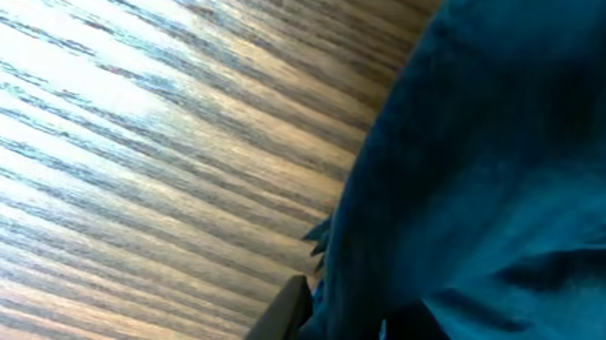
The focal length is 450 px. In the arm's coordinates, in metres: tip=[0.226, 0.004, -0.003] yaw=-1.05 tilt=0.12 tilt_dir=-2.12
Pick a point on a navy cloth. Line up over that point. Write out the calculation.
Navy cloth: at (563, 208)
Going straight down, the gripper lands at: (347, 283)
Error right in the image ≈ 0.047 m
Error up in the image ≈ 0.016 m
Image right, in the arm's axes = (cos(yaw), sin(yaw)) = (cos(-1.05), sin(-1.05)) = (0.498, -0.867)
Image up, in the arm's axes = (-sin(yaw), cos(yaw)) = (0.867, 0.498)
Move = error right × image right + error up × image up = 0.047 × (0.498, -0.867) + 0.016 × (0.867, 0.498) = (0.037, -0.033) m
Target = tip + move = (0.226, 0.004) + (0.037, -0.033) = (0.263, -0.029) m
Distance to move = √(0.037² + (-0.033)²) = 0.050 m
Lined up already (within 0.02 m)? 0.050 ≥ 0.02, so no
